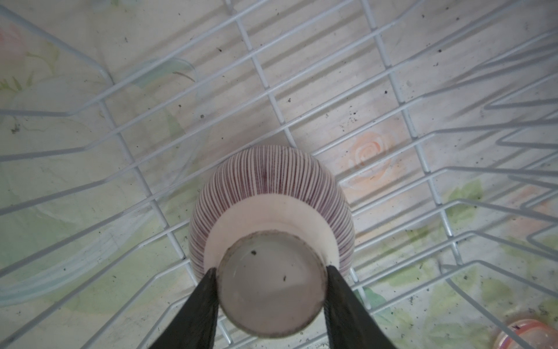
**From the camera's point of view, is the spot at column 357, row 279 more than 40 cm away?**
no

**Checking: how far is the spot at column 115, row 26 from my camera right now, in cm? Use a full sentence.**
The range from the camera to the spot at column 115, row 26 is 15.4 cm.

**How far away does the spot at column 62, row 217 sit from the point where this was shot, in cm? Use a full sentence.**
The z-distance from the camera to the spot at column 62, row 217 is 16.9 cm.

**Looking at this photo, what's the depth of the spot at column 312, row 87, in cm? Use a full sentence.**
The camera depth at the spot at column 312, row 87 is 16.0 cm.

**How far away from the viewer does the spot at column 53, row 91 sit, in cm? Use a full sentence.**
From the lens, the spot at column 53, row 91 is about 15.8 cm away.

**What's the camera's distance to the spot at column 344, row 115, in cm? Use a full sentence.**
By my estimate, the spot at column 344, row 115 is 16.2 cm from the camera.

